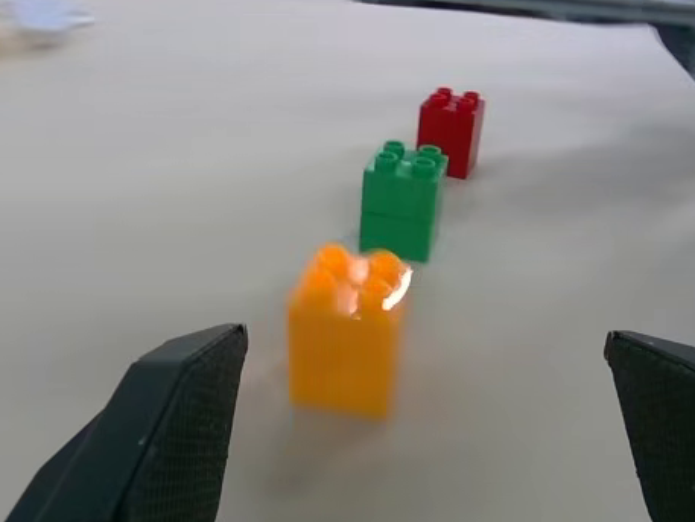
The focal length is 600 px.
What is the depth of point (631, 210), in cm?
32.6
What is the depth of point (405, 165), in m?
0.261
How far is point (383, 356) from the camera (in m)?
0.174
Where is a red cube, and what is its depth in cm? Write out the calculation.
Position in the image: (452, 119)
Edges: (419, 128), (479, 137)
Size in pixels = √((479 - 419)² + (137 - 128)²) = 61 px
Physical size ≈ 3.3 cm
Depth = focal length · physical size / size in pixels = 600 · 3.3 / 61 = 32.5 cm
